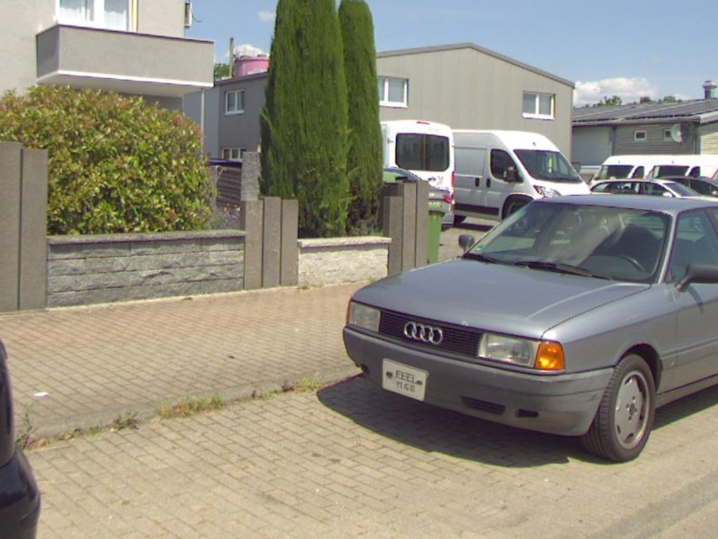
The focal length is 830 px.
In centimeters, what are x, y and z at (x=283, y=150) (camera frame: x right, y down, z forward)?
(-97, -145, 1053)

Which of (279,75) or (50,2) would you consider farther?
(50,2)

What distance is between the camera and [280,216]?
31.6 feet

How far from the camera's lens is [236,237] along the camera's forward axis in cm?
921

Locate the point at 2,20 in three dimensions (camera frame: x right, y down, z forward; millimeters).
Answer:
(-7044, -4700, 15409)

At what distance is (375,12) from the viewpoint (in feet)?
38.2

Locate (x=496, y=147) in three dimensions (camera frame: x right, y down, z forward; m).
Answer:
(3.35, -2.91, 21.04)

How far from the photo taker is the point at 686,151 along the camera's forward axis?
128 feet

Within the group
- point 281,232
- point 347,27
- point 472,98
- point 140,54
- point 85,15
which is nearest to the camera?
point 281,232

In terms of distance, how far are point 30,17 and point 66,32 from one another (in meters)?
1.63

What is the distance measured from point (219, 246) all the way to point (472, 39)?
3385 cm

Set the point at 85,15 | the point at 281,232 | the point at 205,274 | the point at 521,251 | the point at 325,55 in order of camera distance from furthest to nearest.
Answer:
the point at 85,15
the point at 325,55
the point at 281,232
the point at 205,274
the point at 521,251

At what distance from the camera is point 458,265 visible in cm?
548

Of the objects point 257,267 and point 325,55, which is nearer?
point 257,267

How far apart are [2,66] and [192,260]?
30.6ft

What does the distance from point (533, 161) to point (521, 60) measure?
72.9 ft

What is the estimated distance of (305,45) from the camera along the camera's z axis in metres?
10.3

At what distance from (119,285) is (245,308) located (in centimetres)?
132

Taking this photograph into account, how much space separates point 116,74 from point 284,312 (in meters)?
9.32

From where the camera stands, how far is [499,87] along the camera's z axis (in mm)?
41694

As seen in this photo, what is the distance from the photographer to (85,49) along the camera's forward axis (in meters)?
15.0

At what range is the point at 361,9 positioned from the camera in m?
11.4

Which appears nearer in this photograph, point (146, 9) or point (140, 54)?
point (140, 54)
